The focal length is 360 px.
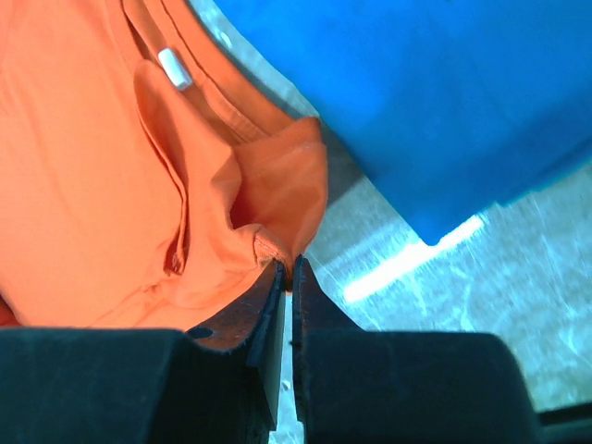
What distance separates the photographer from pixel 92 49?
0.268 meters

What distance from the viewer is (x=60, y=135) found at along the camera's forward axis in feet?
1.087

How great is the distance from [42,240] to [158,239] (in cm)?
23.6

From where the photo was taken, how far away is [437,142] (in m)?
0.153

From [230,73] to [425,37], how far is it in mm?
116

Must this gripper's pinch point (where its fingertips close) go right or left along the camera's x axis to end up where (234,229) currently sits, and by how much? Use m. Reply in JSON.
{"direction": "left", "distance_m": 0.027}

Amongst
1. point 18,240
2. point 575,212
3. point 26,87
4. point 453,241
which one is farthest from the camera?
point 18,240

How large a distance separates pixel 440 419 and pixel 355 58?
0.154 metres

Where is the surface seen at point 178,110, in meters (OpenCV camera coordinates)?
(-0.078, -0.069, 0.227)

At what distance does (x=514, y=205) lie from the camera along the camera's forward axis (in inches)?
6.70

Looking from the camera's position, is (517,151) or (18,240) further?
(18,240)

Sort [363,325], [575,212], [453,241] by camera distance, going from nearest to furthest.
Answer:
[575,212]
[453,241]
[363,325]

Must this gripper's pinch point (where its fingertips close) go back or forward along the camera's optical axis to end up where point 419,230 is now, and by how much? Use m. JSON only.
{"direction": "forward", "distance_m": 0.025}

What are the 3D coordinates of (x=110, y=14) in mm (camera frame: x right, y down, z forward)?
(-129, -138, 240)

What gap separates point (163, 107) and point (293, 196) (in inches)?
4.83

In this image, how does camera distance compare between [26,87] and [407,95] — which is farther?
[26,87]

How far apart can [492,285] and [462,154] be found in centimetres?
8.0

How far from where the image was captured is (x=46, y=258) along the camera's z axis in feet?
1.470

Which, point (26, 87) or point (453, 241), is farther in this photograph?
point (26, 87)

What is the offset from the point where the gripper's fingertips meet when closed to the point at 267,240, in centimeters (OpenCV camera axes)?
(-1.0, -1.0, 0.4)

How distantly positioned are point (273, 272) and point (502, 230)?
4.77 inches

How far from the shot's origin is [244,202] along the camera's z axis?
7.31 inches

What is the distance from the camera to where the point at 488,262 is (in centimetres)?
18.6

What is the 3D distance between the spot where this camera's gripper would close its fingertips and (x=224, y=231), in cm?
4.4

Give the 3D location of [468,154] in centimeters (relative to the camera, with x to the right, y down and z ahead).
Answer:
(6.8, -2.7, 14.8)

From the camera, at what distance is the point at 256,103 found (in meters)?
0.210

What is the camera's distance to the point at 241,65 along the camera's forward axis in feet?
0.704
